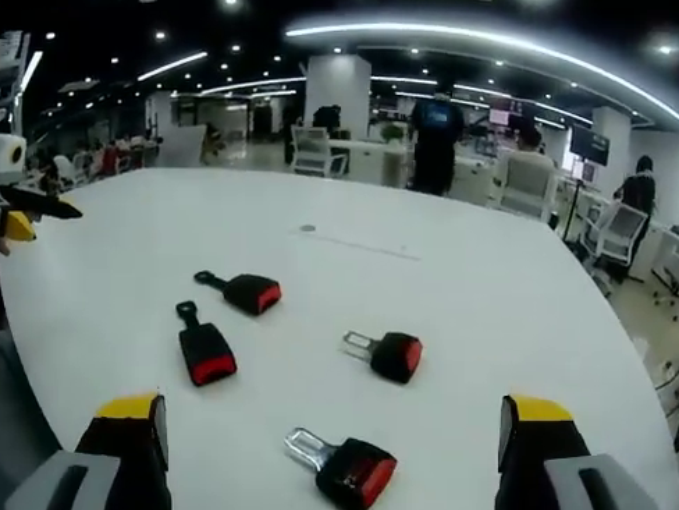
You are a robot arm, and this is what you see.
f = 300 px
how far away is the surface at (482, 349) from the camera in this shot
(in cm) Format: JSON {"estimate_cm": 34.1}
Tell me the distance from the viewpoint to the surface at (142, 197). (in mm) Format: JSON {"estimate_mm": 973}
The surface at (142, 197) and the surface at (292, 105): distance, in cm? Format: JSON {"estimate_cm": 494.7}
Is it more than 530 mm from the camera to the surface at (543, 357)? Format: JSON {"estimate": false}
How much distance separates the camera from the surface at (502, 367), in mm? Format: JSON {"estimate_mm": 310}
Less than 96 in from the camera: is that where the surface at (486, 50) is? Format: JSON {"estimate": false}
